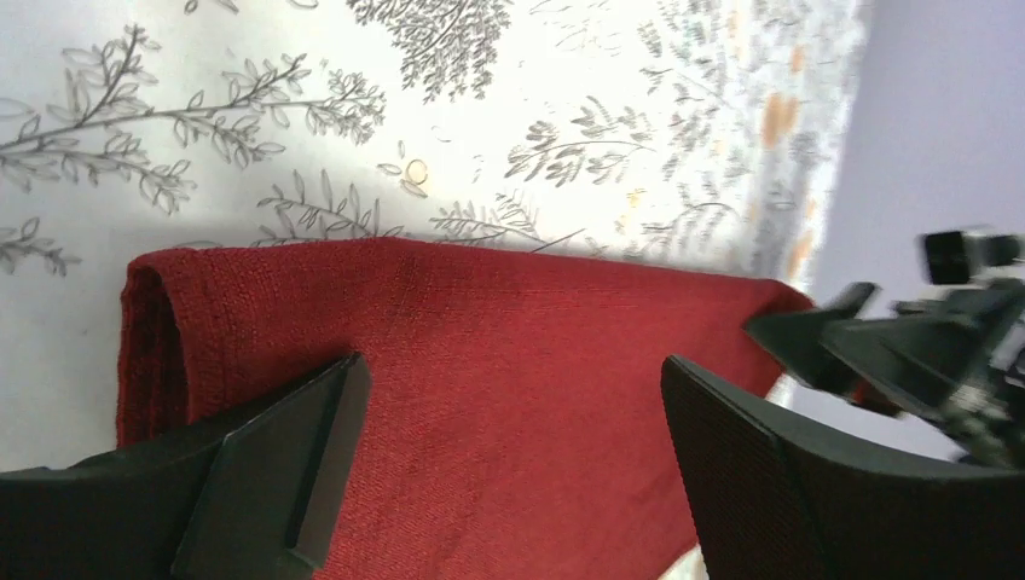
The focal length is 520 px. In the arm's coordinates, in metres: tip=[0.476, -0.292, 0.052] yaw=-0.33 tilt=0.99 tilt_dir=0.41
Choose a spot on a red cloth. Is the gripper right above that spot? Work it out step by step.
Red cloth: pixel (514, 483)
Where the gripper would land: (443, 337)
Offset right in the image ~ 0.043 m
Offset up in the image ~ -0.082 m
Image right, in the arm's axes = (cos(yaw), sin(yaw)) = (cos(-0.33), sin(-0.33)) = (0.946, -0.324)
Image up, in the arm's axes = (-sin(yaw), cos(yaw)) = (0.324, 0.946)
Move = offset right * image right + offset up * image up = 0.043 * (0.946, -0.324) + (-0.082) * (0.324, 0.946) = (0.014, -0.092) m
Target = tip + move = (0.476, -0.292) + (0.014, -0.092) = (0.490, -0.384) m
Length of the move = sqrt(0.014**2 + (-0.092)**2) = 0.093 m
Lined up (within 0.02 m)? 0.093 >= 0.02, so no
